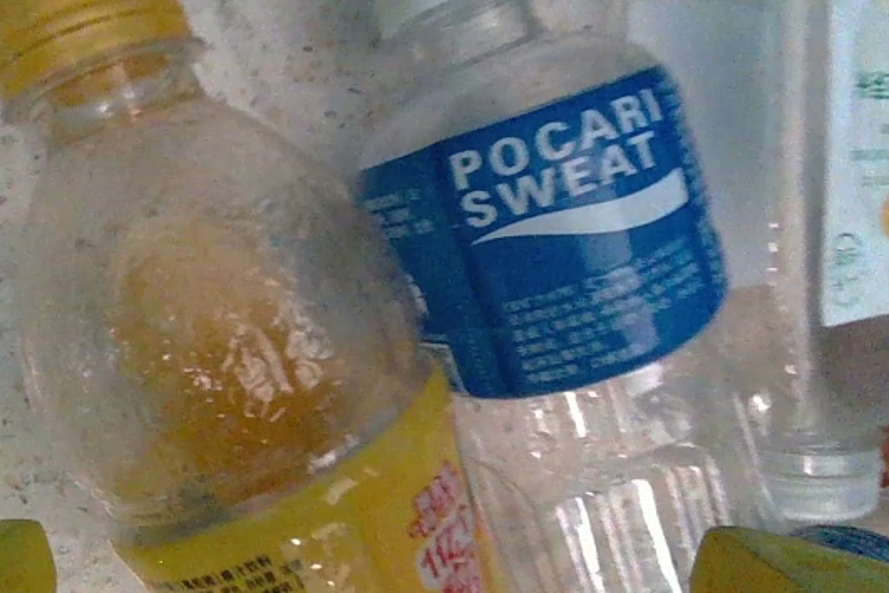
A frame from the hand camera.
Horizontally, the gripper falls on this side of the white-label bottle at pixel <847, 168> in the photo: left
Since the yellow-cap bottle at pixel <245, 417> won't move, the blue-label bottle at pixel <561, 252> must go to the left in the image to meet it.
Gripper direction (vertical, image) to get away from the blue-label bottle at pixel <561, 252>: down.
The way the yellow-cap bottle at pixel <245, 417> must go, vertically in the frame, to land at the white-label bottle at pixel <847, 168> is up.
the depth move for the yellow-cap bottle at pixel <245, 417> to reach the white-label bottle at pixel <847, 168>, relative to the camera, is farther
